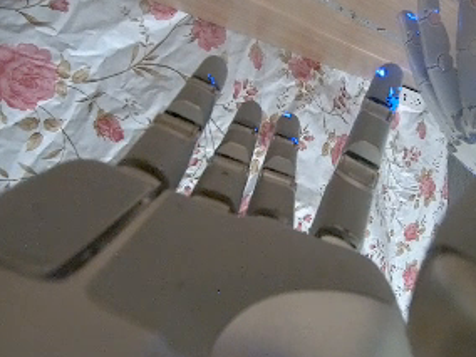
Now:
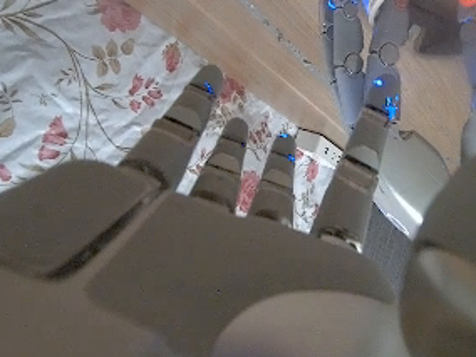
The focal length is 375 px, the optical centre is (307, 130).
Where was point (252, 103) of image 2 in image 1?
[328, 73]
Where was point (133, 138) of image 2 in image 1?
hidden
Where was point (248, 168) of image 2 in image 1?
[340, 131]
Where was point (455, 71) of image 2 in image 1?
out of view
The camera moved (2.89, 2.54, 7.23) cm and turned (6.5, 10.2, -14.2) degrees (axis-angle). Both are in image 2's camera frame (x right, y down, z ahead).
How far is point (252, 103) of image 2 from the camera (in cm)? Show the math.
Same point in image 1: (328, 73)
Lens distortion: small
Corrected for the turn = (328, 73) rotated by (-6.5, -10.2, 14.2) degrees = (270, 114)
Disparity in x = 270 - 252 = 18 px
Pixels from centre = 270 - 307 = -37 px
Depth = (focal length * move right - pixels from centre * move ahead) / disparity = (375 * 2.89 - (-37) * 7.23) / 18 = (1083.75 - (-267.51)) / 18 = 1351.26 / 18 = 75.1 cm
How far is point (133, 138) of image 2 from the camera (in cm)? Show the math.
Same point in image 1: hidden, so can't triangulate
Estimated depth ~ 57.5 cm
